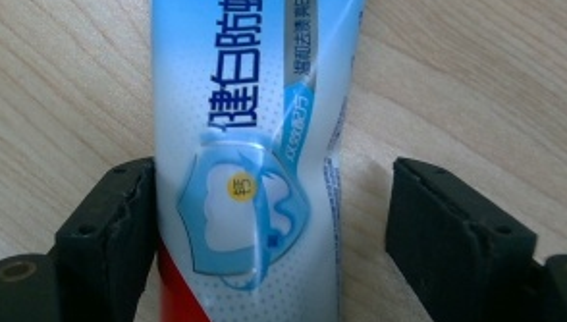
camera depth of the toothpaste tube at x=255, y=168:
8.4cm.
viewer distance to point x=297, y=164:
9.0cm.
range offset point x=558, y=39 behind point x=159, y=228:
4.5cm.
point x=209, y=4 observed depth:
9.7cm.
